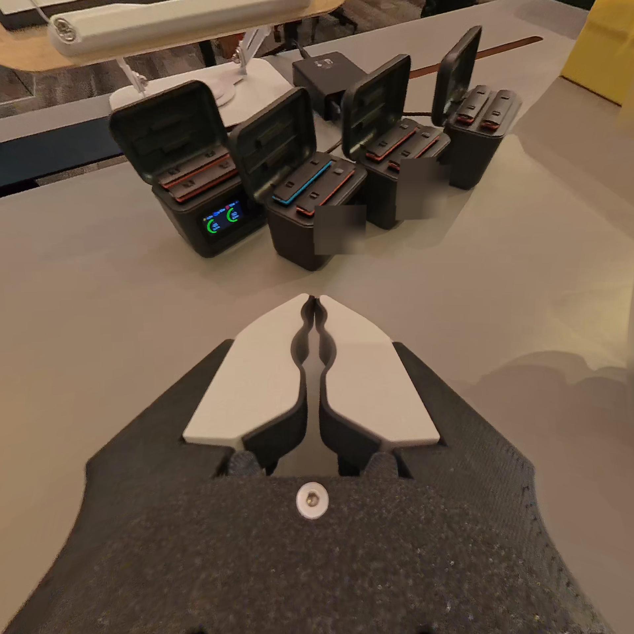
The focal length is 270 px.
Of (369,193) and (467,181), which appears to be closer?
(369,193)

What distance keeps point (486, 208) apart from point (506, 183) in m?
0.04

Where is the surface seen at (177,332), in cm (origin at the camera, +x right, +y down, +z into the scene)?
(-10.2, 1.1, 19.4)

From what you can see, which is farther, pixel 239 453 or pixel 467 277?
pixel 467 277

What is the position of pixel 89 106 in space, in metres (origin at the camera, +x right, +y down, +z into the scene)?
(-0.304, -0.281, 0.355)

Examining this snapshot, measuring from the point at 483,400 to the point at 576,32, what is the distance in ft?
2.09

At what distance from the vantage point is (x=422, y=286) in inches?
8.15

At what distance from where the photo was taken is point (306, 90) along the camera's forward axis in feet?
0.59

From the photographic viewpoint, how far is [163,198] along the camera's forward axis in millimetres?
189

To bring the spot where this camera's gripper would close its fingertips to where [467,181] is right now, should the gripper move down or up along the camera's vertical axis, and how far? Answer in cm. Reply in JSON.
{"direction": "up", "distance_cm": 11.7}

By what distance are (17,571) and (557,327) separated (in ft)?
1.13

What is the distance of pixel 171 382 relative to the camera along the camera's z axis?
17.6 cm

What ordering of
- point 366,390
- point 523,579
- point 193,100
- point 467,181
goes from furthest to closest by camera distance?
point 467,181
point 193,100
point 366,390
point 523,579

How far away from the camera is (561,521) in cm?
13.6

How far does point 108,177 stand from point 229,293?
211 millimetres

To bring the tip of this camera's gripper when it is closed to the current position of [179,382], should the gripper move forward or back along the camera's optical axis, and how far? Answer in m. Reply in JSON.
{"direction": "back", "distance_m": 0.066}

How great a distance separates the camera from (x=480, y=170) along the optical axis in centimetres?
23.7

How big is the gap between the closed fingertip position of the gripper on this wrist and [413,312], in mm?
90

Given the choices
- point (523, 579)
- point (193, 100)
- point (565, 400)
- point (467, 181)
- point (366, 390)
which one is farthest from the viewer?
point (467, 181)

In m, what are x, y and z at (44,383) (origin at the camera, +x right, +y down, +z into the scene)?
(-0.183, 0.045, 0.178)

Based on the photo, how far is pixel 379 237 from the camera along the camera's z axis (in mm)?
232

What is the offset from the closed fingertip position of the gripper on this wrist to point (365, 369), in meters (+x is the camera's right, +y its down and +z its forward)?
(0.016, 0.026, -0.060)

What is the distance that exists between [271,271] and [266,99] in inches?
10.80

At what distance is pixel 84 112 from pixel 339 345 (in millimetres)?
487

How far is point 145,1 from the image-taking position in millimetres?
203

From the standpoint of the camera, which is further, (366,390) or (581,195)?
(581,195)

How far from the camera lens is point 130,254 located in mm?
230
